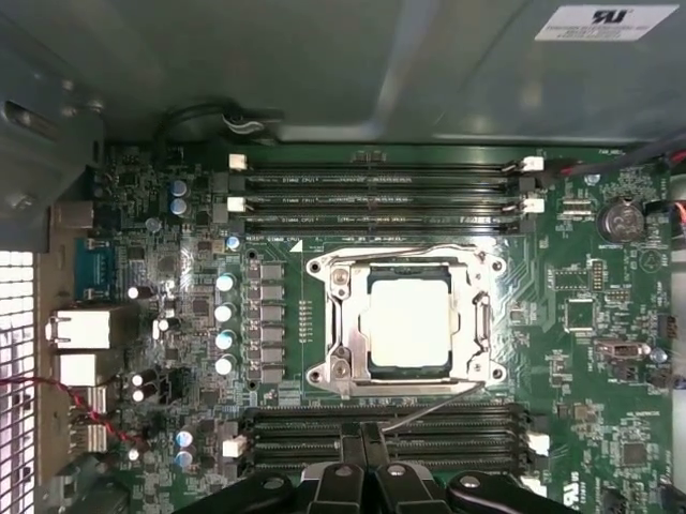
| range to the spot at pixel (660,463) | 22.3 cm |
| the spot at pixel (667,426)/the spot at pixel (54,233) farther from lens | the spot at pixel (667,426) |
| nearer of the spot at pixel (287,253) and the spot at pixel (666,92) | the spot at pixel (666,92) |
